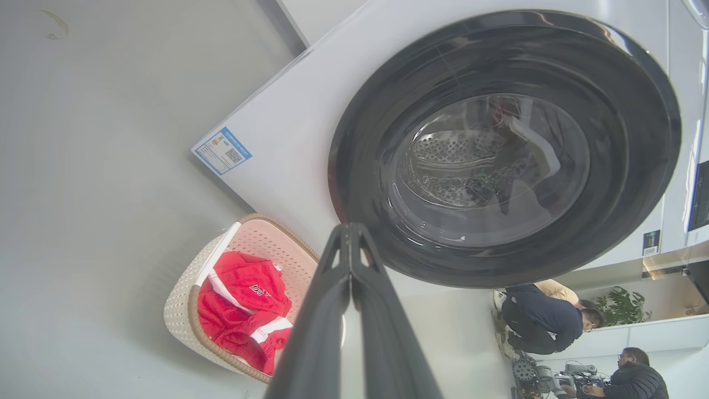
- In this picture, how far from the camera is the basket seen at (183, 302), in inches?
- 14in from the camera.
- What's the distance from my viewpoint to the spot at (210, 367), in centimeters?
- Depth: 47cm.
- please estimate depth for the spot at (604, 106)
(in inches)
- It's roughly 12in from the lens.
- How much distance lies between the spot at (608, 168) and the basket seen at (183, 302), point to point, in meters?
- About 0.60m.
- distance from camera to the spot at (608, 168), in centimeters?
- Roughly 35cm from the viewpoint.
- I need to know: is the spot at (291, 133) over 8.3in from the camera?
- yes
